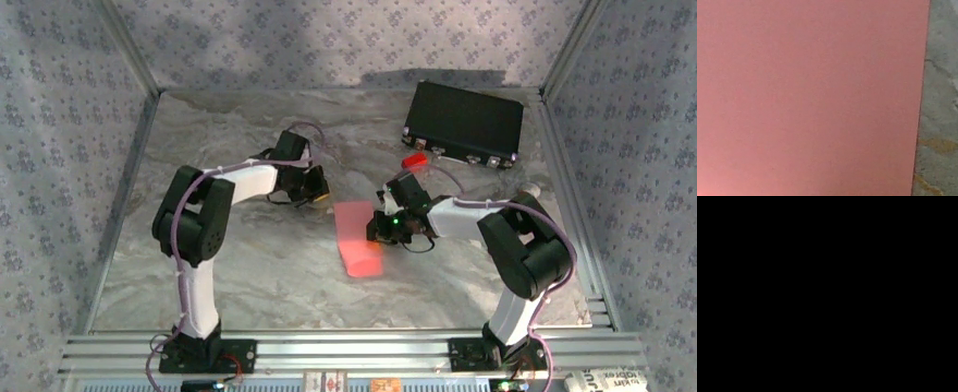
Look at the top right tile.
In this image, the depth of the paper at (x=782, y=38) is roughly 9 cm.
The spot at pixel (x=895, y=92) sits 8 cm from the camera.
The camera depth at the spot at pixel (x=945, y=94) is 7 cm.
Taking depth into account, the spot at pixel (x=895, y=92) and the paper at (x=782, y=38) are 3 cm apart.
